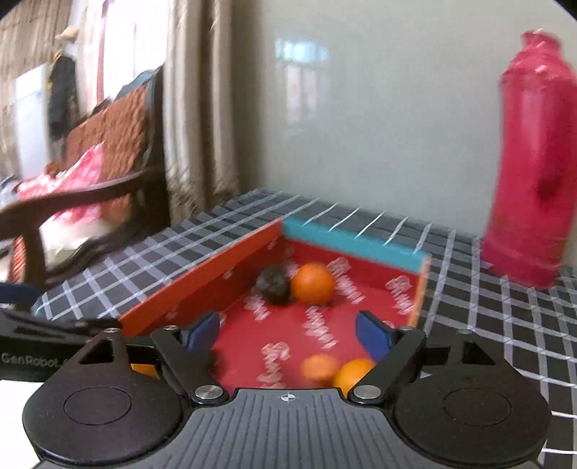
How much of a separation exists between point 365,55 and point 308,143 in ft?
0.767

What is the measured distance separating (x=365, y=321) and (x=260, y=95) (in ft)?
2.044

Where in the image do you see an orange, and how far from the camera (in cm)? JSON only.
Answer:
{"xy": [312, 283], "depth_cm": 24.7}

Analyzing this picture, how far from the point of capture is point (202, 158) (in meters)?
0.597

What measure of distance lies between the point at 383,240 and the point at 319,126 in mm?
289

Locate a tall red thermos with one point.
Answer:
(530,173)

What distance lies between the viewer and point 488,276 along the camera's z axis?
0.291 meters

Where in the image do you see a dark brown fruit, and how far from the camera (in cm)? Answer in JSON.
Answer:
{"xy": [273, 284], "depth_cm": 25.5}

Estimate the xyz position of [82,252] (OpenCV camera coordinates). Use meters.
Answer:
(-0.568, 0.009, 0.585)

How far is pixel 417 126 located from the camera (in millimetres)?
410

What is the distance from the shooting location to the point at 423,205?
0.457 meters

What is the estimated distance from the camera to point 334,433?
0.044m

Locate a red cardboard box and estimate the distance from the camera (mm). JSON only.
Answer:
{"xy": [202, 274], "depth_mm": 223}

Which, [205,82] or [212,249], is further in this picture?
[205,82]

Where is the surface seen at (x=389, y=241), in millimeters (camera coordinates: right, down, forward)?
(153, -12, 388)

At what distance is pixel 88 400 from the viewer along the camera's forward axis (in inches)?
1.67

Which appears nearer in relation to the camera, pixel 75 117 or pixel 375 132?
pixel 375 132

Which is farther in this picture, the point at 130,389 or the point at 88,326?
the point at 88,326

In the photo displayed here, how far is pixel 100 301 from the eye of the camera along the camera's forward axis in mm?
259

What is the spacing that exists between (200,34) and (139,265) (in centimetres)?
54.8

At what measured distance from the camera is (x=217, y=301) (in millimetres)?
244
